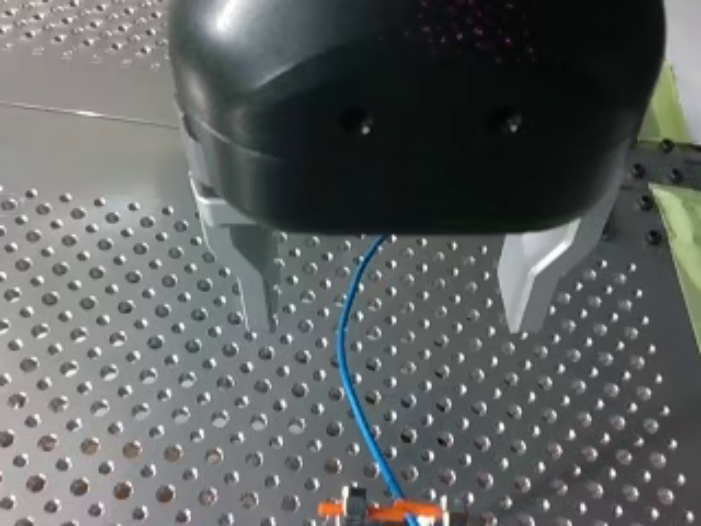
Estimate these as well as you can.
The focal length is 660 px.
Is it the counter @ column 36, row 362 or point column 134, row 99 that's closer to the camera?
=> The counter @ column 36, row 362.
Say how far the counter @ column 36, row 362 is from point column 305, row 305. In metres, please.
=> About 0.15 metres.
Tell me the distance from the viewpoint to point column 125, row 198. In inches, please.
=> About 16 inches.
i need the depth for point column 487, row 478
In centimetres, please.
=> About 35 centimetres.
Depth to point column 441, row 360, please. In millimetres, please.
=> About 380 millimetres.
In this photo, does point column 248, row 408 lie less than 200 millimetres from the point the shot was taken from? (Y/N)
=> N.
